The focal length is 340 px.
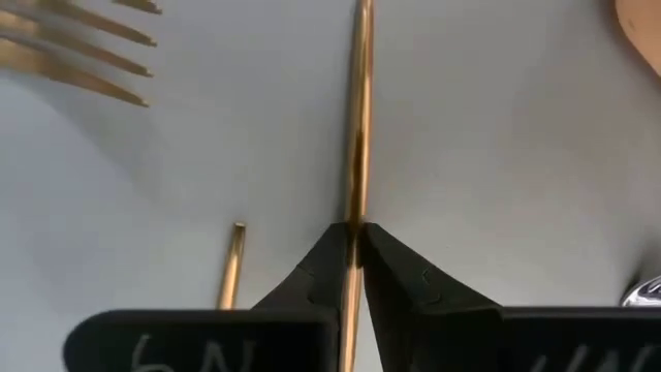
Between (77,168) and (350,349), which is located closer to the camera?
(77,168)

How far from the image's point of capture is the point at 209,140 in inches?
3.57

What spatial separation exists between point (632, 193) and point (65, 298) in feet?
0.637

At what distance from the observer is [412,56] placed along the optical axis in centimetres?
9.2

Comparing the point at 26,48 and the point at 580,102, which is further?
the point at 580,102

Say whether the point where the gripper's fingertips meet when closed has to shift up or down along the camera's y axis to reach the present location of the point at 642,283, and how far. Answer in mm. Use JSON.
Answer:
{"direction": "down", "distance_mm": 24}

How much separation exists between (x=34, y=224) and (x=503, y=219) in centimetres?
14.4

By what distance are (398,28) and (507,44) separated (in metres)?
0.033

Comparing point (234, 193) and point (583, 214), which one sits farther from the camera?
point (583, 214)

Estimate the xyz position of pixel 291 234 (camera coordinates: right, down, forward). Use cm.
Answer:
(-1.1, 1.6, 10.5)

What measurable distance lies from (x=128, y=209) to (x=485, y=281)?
123mm

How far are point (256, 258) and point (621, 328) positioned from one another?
0.294 feet

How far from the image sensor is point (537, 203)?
11.6cm

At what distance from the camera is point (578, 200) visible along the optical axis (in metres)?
0.119

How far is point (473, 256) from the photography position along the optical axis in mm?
120

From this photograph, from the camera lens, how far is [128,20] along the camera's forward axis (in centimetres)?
7.7

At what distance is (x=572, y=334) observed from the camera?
3.5 centimetres

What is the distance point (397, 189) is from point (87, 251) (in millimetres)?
94

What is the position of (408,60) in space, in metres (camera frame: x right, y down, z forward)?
(0.022, -0.033, 0.092)

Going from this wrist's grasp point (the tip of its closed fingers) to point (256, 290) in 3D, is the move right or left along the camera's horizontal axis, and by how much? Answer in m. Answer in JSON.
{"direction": "left", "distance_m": 0.034}

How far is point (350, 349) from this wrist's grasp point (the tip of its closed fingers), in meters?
0.043

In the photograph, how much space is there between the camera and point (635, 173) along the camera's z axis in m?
0.118

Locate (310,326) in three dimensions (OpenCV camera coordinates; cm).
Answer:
(-0.2, 1.5, 3.4)

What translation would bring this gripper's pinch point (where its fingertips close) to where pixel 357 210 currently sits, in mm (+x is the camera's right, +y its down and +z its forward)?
(-1, -10, -4)

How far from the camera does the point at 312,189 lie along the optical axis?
101mm
